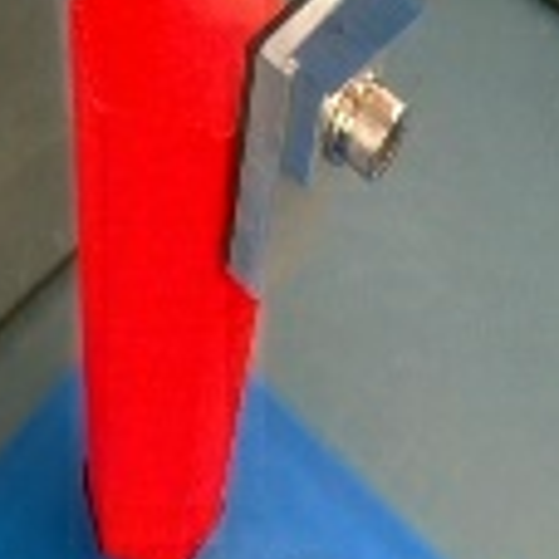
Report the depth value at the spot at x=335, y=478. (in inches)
Approximately 9.7 in.
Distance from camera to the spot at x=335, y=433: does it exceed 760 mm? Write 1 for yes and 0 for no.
0
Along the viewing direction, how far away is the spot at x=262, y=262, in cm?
That's 13.1 cm.
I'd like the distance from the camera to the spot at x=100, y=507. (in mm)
Its depth is about 199 mm.
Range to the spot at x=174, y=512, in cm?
About 18.9 cm.
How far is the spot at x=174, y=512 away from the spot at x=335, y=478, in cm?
Just about 7.1 cm.
